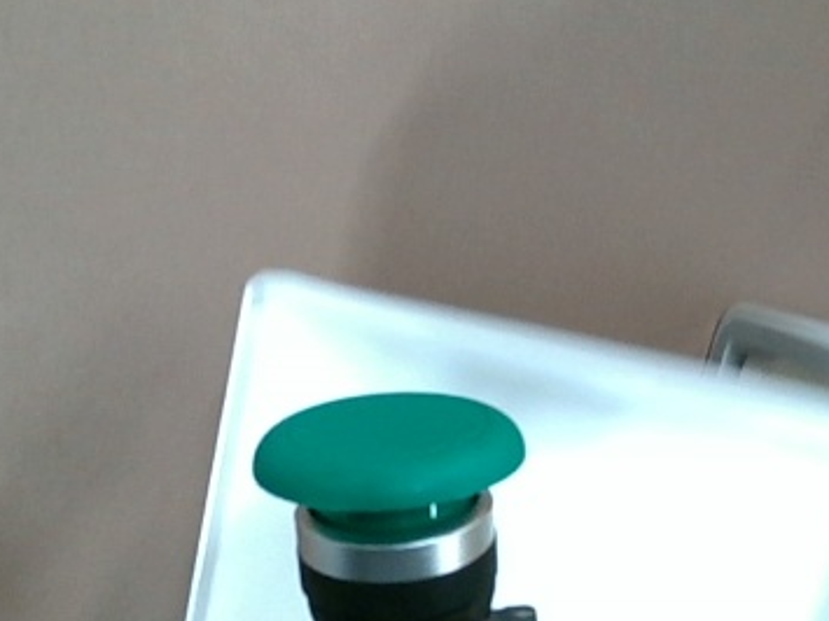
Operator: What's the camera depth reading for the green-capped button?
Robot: 12.1cm.
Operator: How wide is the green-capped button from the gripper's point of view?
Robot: 3.6cm.
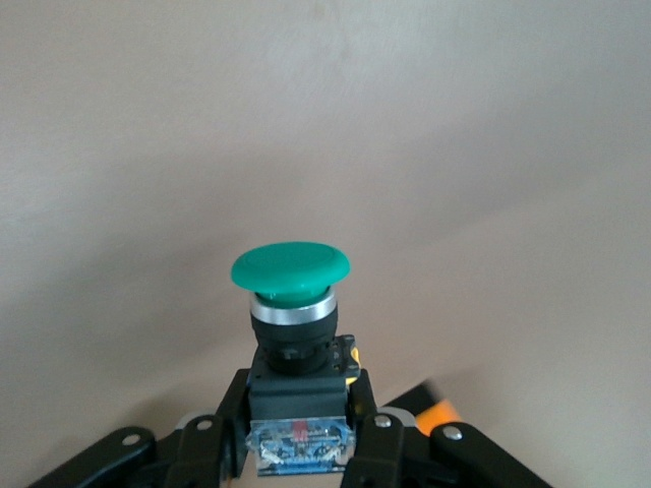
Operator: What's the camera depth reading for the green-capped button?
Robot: 12.1cm.
